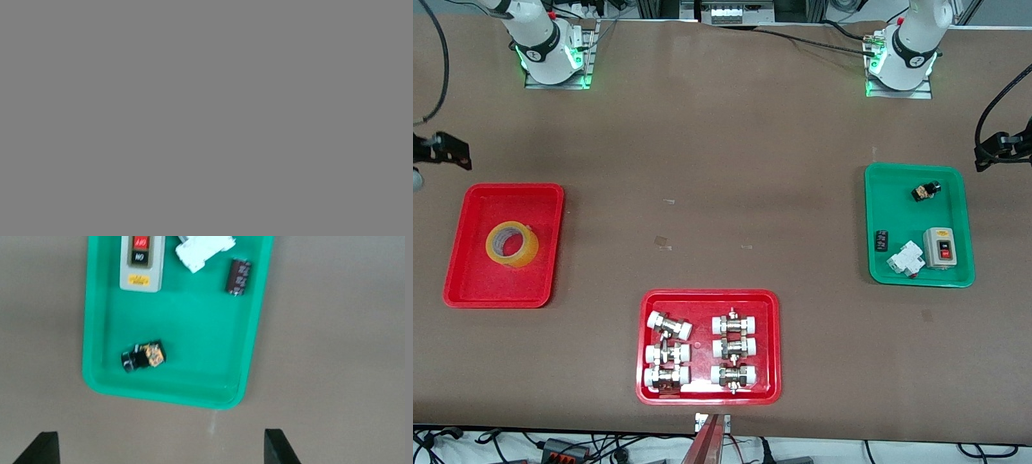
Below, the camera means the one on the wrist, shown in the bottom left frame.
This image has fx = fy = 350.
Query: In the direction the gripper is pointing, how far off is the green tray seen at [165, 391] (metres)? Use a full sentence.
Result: Only counting the approach direction, the green tray seen at [165, 391] is forward of the fingertip plane by 0.405 meters.
